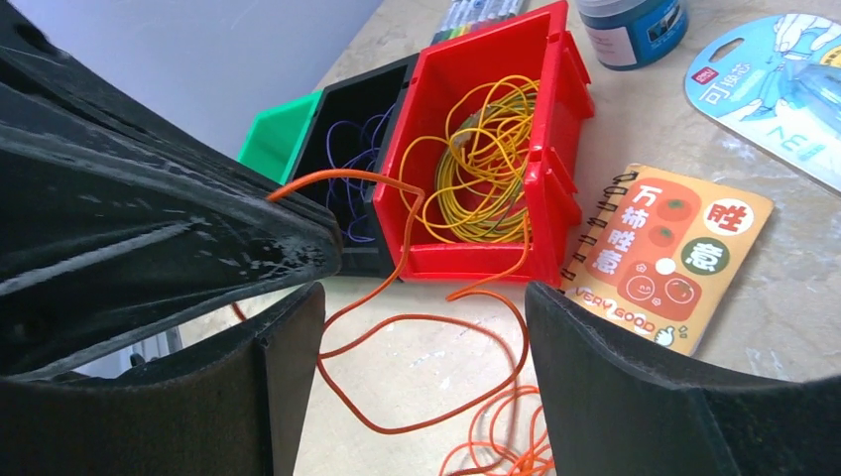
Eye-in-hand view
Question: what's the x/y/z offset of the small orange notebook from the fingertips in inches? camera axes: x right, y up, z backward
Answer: (5.3, 0.6, -3.6)

